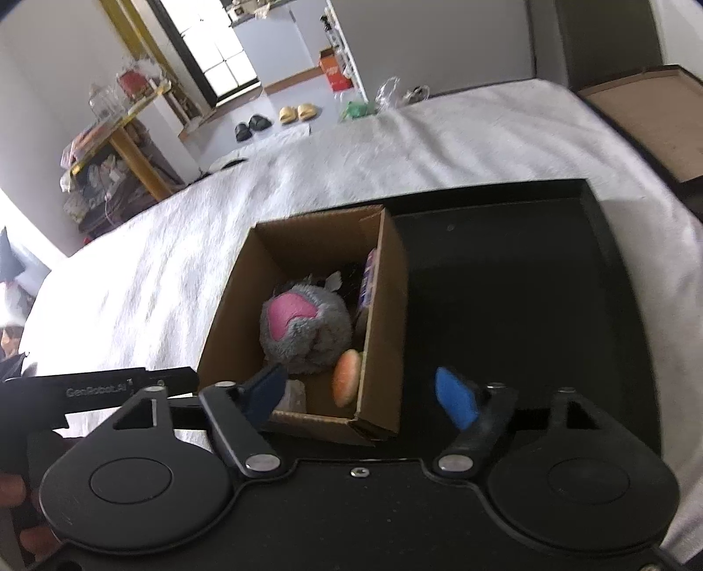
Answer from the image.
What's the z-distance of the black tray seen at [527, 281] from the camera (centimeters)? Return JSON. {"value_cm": 30.2}
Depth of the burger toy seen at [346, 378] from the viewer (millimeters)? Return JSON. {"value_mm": 242}
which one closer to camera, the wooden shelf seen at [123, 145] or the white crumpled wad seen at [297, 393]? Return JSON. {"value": "white crumpled wad"}
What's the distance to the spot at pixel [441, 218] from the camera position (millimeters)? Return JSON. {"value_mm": 383}
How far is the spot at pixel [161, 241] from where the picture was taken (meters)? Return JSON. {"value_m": 0.613}
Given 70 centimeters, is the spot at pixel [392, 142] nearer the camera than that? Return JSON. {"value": true}
